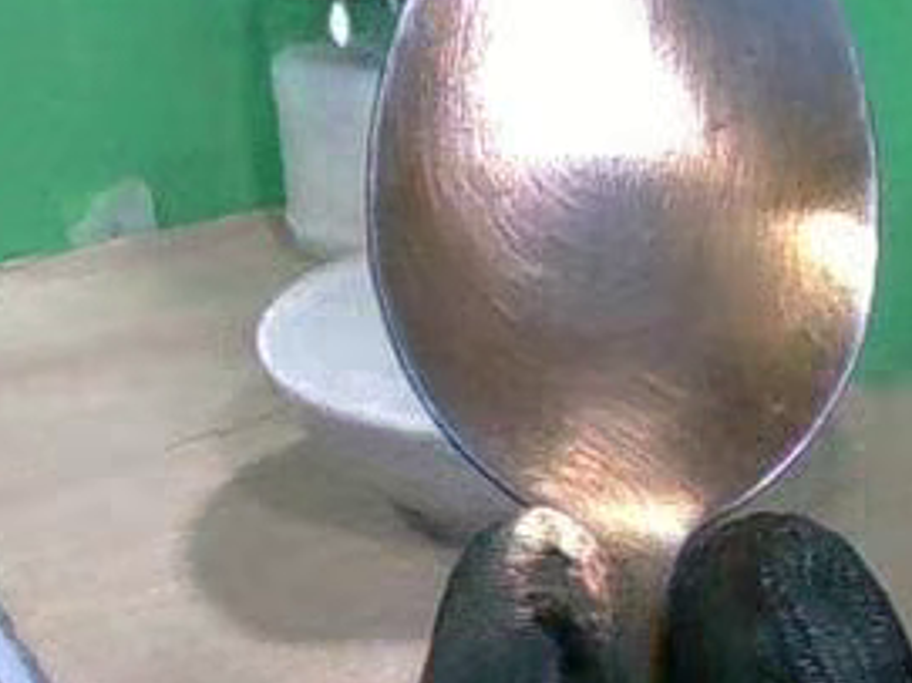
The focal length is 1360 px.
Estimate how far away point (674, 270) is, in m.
0.11
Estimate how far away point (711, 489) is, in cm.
11.1
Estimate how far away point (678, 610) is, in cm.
9.5
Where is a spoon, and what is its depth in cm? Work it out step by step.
Pixel: (620, 149)
Opposite edges: (371, 156), (872, 178)
Apparent size = √((872 − 371)² + (178 − 156)²) = 501 px
True size ≈ 4.3 cm
Distance from the camera = focal length × true size / apparent size = 1360 × 4.3 / 501 = 11.7 cm
